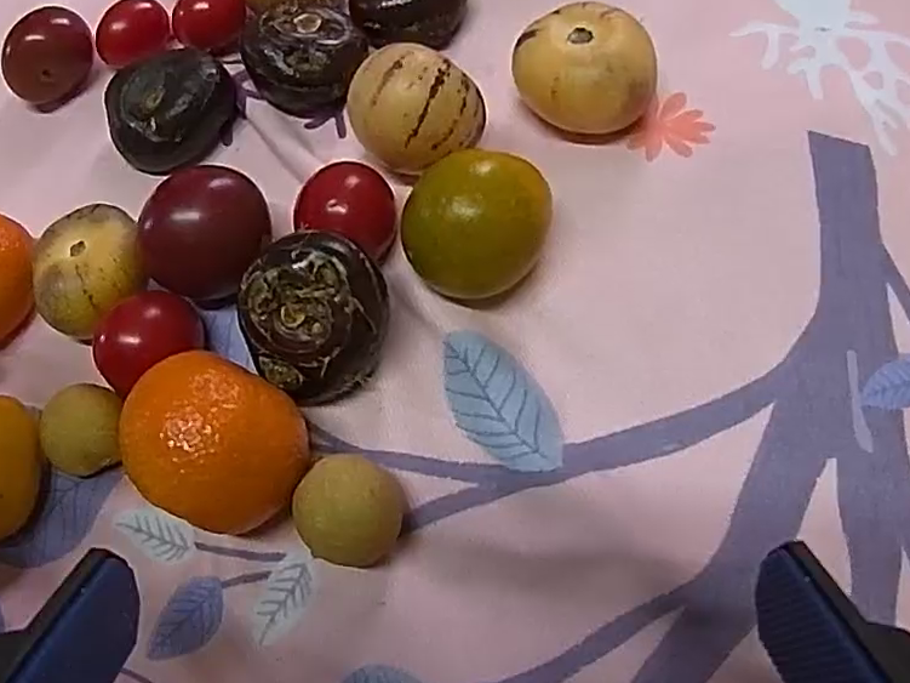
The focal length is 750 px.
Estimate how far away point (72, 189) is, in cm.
24.6
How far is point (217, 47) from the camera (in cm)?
25.4
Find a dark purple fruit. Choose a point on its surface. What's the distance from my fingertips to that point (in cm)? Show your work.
Where the fingertips would meet: at (457, 546), depth ≈ 12.9 cm
Dark purple fruit: at (314, 306), depth ≈ 18.4 cm
Forward = object depth - fingertip depth = 18.4 - 12.9 = 5.5 cm
Right of the fingertips ≈ -3.5 cm
Down from the fingertips ≈ -4.5 cm
Straight-line distance = √(forward² + right² + down²) = √(5.5² + (-3.5)² + (-4.5)²) = 7.9 cm
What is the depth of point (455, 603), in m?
0.176
